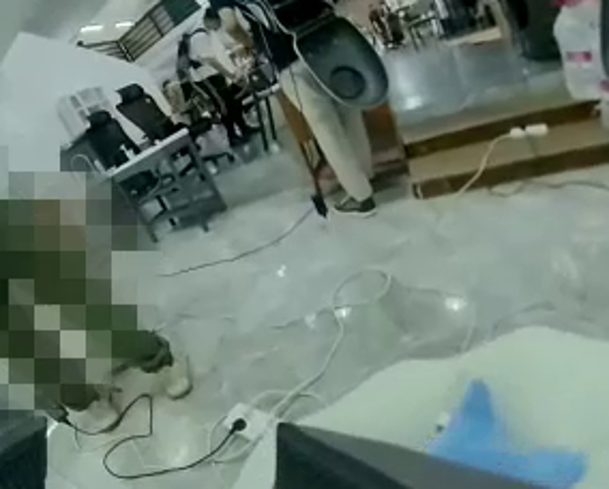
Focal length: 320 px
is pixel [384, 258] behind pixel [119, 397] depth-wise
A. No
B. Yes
B

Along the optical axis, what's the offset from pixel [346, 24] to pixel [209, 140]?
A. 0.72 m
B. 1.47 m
B

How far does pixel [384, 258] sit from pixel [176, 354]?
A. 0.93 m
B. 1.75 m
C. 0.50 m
A

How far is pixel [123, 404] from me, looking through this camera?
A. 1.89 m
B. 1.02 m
B

